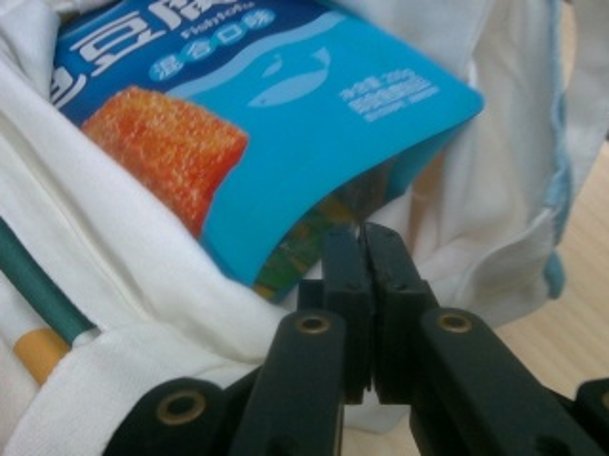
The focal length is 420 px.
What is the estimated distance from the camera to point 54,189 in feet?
0.419

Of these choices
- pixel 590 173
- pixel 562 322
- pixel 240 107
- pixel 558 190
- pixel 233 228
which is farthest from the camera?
pixel 590 173

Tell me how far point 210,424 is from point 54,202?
4.04 inches

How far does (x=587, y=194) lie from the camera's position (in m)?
0.243

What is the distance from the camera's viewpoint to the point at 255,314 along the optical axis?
98 millimetres

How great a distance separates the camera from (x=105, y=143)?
160 millimetres

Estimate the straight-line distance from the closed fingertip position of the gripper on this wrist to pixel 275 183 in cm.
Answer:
3.4

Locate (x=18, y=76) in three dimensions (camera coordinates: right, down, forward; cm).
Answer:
(-9.6, -5.1, 14.2)

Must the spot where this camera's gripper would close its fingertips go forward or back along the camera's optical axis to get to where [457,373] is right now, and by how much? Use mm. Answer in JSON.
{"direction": "back", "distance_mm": 57}

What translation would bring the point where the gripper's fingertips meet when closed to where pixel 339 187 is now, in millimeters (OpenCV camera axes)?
(-2, -19, 12)

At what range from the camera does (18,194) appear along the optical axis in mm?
126

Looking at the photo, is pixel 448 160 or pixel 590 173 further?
pixel 590 173

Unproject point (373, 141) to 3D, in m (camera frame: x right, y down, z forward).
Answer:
(0.023, -0.028, 0.133)

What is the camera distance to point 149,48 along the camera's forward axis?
7.23 inches

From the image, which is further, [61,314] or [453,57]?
[453,57]

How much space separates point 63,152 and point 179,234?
0.141 feet

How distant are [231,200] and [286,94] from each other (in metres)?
0.049

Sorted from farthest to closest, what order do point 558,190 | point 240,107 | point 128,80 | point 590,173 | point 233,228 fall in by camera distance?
point 590,173, point 128,80, point 240,107, point 233,228, point 558,190

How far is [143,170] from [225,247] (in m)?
0.047

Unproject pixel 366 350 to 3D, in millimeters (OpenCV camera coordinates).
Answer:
(11, 22, 74)

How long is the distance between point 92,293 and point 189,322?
2.8 cm

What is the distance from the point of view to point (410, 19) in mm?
171

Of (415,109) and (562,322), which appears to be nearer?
(415,109)

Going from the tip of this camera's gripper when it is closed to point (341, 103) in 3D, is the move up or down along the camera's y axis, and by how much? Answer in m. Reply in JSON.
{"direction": "up", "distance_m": 0.050}

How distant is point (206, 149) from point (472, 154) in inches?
3.79

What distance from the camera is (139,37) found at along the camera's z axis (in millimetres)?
191

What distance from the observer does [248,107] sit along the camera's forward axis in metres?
0.150
